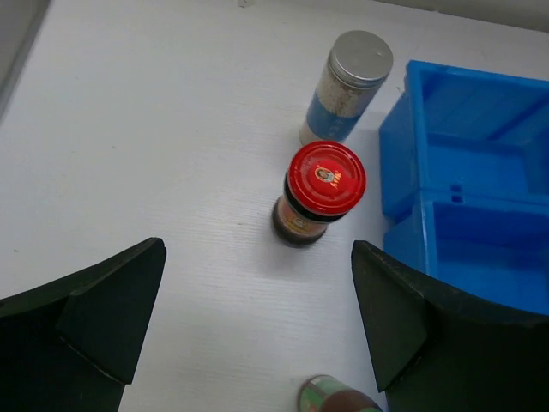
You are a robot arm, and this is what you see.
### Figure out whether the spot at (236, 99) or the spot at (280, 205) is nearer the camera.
The spot at (280, 205)

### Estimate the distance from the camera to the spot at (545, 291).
About 407 millimetres

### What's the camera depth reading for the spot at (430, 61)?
About 511 millimetres

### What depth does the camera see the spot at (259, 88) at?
About 460 millimetres

